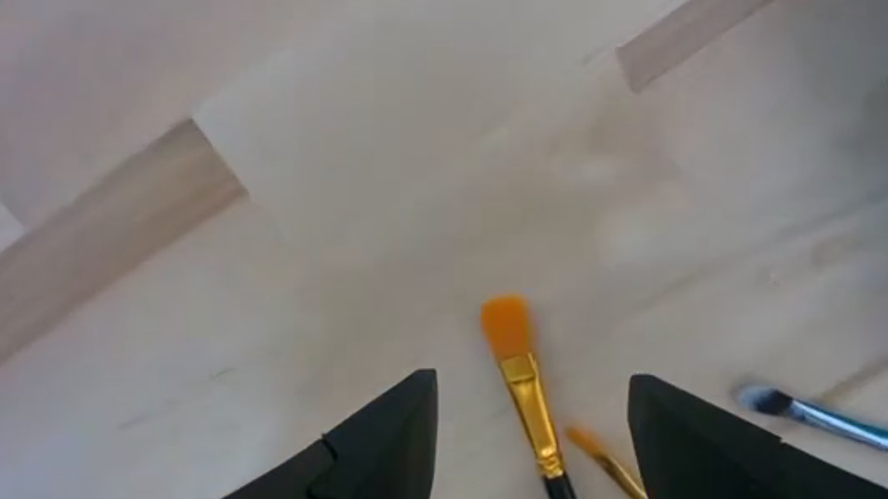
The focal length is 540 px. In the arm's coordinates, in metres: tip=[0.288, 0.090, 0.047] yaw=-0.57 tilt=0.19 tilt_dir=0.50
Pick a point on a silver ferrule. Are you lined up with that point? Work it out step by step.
Silver ferrule: pixel (880, 437)
Going straight down, the gripper lands at: (510, 343)
Error right in the picture ≈ 0.110 m
Error up in the picture ≈ -0.031 m
Picture right, in the arm's axes = (cos(yaw), sin(yaw)) = (cos(-0.57), sin(-0.57)) = (0.842, -0.540)
Picture up, in the arm's axes = (-sin(yaw), cos(yaw)) = (0.540, 0.842)
Move = error right × picture right + error up × picture up = 0.110 × (0.842, -0.540) + (-0.031) × (0.540, 0.842) = (0.076, -0.086) m
Goal = tip + move = (0.288, 0.090) + (0.076, -0.086) = (0.364, 0.004) m
Length of the move = √(0.076² + (-0.086)²) = 0.115 m
Lined up (within 0.02 m)? 0.115 ≥ 0.02, so no
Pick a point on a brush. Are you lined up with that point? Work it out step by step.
Brush: pixel (505, 312)
Going straight down, the gripper lands at: (510, 343)
Error right in the picture ≈ -0.002 m
Error up in the picture ≈ 0.008 m
Picture right, in the arm's axes = (cos(yaw), sin(yaw)) = (cos(-0.57), sin(-0.57)) = (0.842, -0.540)
Picture up, in the arm's axes = (-sin(yaw), cos(yaw)) = (0.540, 0.842)
Move = error right × picture right + error up × picture up = -0.002 × (0.842, -0.540) + 0.008 × (0.540, 0.842) = (0.003, 0.008) m
Goal = tip + move = (0.288, 0.090) + (0.003, 0.008) = (0.291, 0.098) m
Length of the move = √(0.003² + 0.008²) = 0.009 m
Lined up (within 0.02 m)? 0.009 < 0.02, so yes
